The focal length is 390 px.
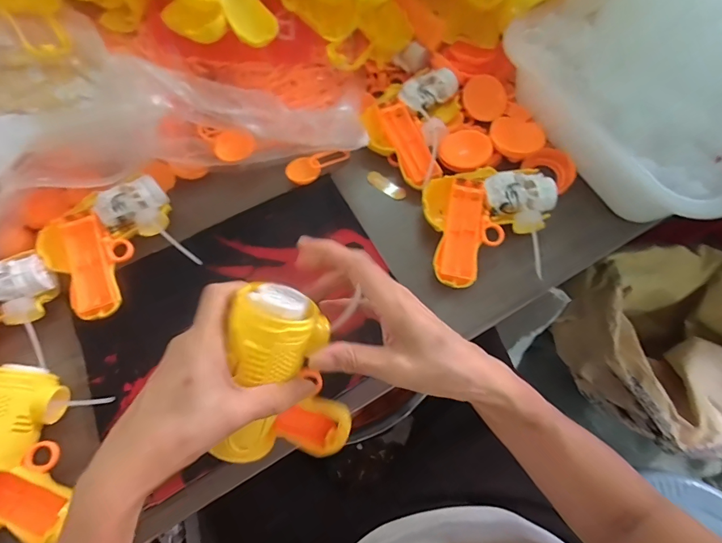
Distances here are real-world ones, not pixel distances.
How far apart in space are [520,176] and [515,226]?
0.178 ft

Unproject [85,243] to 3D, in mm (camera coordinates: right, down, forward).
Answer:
(-287, -29, 401)

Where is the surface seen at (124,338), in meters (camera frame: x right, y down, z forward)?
(-0.240, 0.067, 0.392)

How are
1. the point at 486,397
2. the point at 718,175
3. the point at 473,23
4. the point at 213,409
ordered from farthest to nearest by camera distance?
1. the point at 473,23
2. the point at 718,175
3. the point at 486,397
4. the point at 213,409

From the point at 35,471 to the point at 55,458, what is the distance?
0.015 metres

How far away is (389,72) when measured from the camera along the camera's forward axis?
0.524 m

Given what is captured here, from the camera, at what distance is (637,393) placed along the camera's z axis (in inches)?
24.45

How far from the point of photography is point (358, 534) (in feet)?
1.482

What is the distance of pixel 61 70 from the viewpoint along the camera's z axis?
0.409 metres

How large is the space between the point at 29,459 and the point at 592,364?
0.750 metres

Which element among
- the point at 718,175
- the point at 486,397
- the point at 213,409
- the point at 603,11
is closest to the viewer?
the point at 213,409

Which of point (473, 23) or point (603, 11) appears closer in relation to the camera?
point (603, 11)

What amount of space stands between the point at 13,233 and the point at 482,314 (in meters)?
0.501

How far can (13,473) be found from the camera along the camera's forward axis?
0.309 metres

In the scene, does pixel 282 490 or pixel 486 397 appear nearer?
pixel 486 397

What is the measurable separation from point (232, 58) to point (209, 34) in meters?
0.084

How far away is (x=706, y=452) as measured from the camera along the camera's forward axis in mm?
637

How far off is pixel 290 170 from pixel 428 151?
0.527 ft

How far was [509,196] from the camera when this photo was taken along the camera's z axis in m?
0.408

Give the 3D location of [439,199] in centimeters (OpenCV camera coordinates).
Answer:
(8.7, -8.1, 43.3)

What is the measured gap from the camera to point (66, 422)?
1.157 feet

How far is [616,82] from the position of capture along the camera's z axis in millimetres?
426

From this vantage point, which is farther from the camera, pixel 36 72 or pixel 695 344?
pixel 695 344
